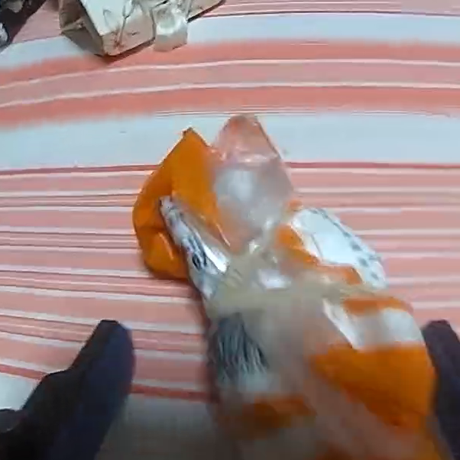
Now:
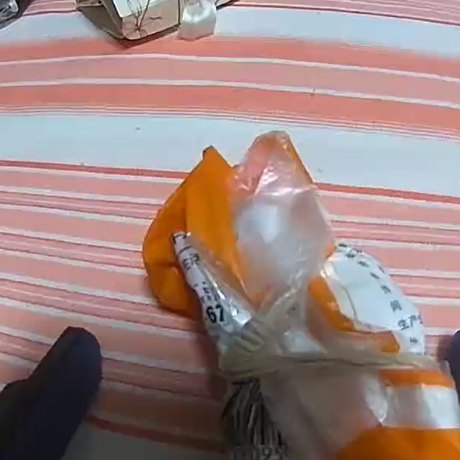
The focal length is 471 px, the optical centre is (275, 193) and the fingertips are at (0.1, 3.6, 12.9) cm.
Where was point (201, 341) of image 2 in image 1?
[196, 304]
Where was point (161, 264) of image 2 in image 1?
[150, 229]
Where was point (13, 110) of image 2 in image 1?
[10, 127]
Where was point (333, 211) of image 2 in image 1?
[301, 184]
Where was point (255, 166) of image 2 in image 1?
[228, 142]
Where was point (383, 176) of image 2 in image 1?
[345, 152]
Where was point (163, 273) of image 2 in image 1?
[152, 238]
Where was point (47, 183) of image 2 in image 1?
[46, 186]
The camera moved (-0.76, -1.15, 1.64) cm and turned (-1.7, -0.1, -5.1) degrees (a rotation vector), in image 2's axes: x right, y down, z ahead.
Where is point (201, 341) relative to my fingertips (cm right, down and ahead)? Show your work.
In image 1: (196, 304)
Lens distortion: small
With the camera's turn undone = (196, 304) rotated by (1.7, 0.1, 5.1) degrees = (188, 282)
Shift in y = 282 − 341 = -59 px
Pixels from centre = 282 − 193 = 89 px
Depth = (focal length × move down − pixels from centre × move ahead) ÷ shift = (471 × (-1.15) − 89 × 1.64) ÷ (-59) = (-541.65 − 145.96) ÷ (-59) = -687.61 ÷ (-59) = 11.7 cm
Right of the camera ≈ -1.9 cm
Down from the camera ≈ 3.9 cm
Offset = (right, down, depth) − fingertips = (-1.9, 3.9, 11.7) − (0.1, 3.6, 12.9) = (-2.0, 0.3, -1.2) cm
Between the fingers? maybe
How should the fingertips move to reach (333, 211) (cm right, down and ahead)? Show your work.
In image 1: (301, 184)
Lens distortion: small
With the camera's turn undone = (301, 184) rotated by (1.7, 0.1, 5.1) degrees = (303, 172)
Shift in y = 172 − 211 = -39 px
Pixels from centre = 172 − 193 = -21 px
Depth = (focal length × move down − pixels from centre × move ahead) ÷ shift = (471 × (-1.15) − (-21) × 1.64) ÷ (-39) = (-541.65 − (-34.44)) ÷ (-39) = -507.21 ÷ (-39) = 13.0 cm
Right of the camera = (x − centre x) × depth ÷ focal length = (333 − 275) × 13.0 ÷ 471 = 1.6 cm
Down from the camera = (y − centre y) × depth ÷ focal length = (211 − 193) × 13.0 ÷ 471 = 0.5 cm
Offset = (right, down, depth) − fingertips = (1.6, 0.5, 13.0) − (0.1, 3.6, 12.9) = (1.5, -3.1, 0.1) cm
Between the fingers? no
